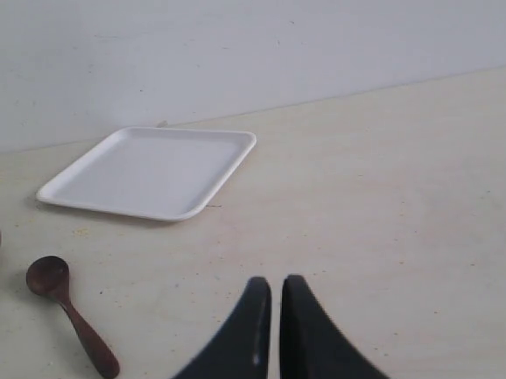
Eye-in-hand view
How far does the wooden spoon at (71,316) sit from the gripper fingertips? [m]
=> 0.335
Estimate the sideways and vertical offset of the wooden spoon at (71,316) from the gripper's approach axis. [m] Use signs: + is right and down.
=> -0.182, 0.168
